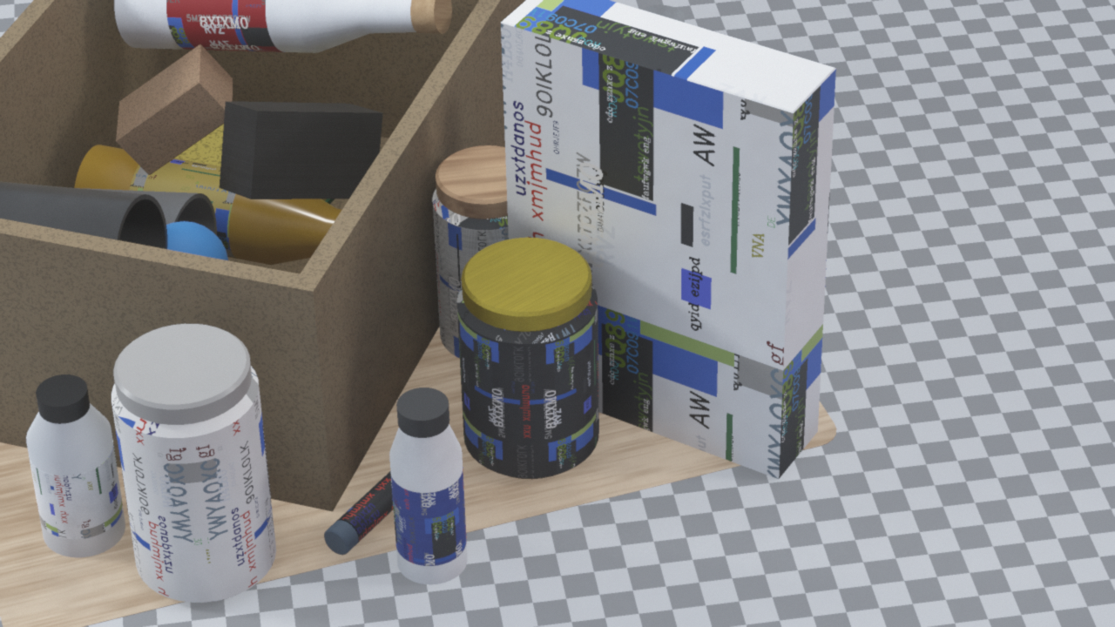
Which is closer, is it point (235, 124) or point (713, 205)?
point (713, 205)

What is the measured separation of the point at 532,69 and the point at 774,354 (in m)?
0.224

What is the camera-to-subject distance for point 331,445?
1698 mm

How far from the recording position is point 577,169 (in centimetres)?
168.5

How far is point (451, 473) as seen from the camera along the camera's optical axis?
1.625 metres

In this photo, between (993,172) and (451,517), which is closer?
(451,517)

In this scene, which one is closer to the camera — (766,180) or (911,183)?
(766,180)

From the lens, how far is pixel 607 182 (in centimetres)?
167.7

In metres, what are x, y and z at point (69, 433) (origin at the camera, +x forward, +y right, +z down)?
(1.645, -0.286, 0.070)

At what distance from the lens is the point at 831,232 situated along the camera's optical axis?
194.2 centimetres

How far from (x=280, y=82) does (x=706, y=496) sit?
0.510 meters

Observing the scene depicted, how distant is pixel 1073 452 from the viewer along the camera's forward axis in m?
1.755

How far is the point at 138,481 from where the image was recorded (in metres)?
1.608

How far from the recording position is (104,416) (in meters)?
1.736

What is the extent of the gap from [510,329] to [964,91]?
0.554 meters

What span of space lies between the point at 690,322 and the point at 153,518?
344mm

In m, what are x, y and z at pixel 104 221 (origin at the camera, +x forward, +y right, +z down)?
(1.705, -0.275, -0.056)
